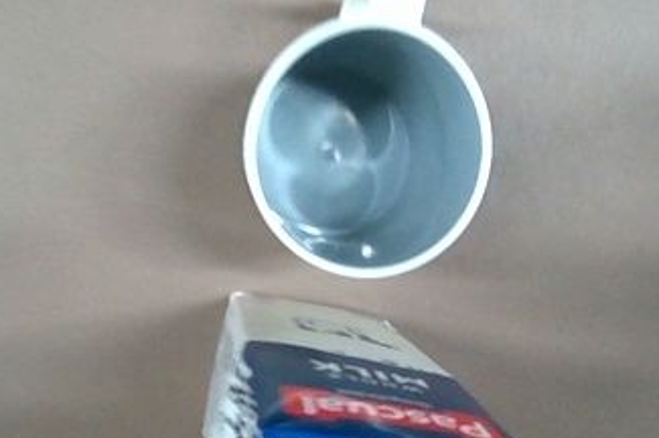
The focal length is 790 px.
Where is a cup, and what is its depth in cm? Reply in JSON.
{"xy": [370, 136], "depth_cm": 34.3}
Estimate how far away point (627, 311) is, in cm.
38.0
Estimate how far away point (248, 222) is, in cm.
34.2
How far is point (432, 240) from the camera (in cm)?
26.8
